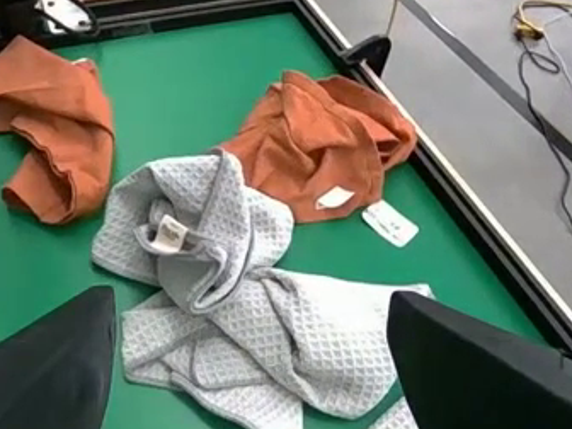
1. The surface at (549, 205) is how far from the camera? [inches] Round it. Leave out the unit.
75
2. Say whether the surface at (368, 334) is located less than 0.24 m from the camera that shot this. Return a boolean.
False
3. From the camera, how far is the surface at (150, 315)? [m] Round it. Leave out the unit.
0.44
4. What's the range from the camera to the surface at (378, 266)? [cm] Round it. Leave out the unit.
54
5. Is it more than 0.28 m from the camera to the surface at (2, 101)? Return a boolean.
True
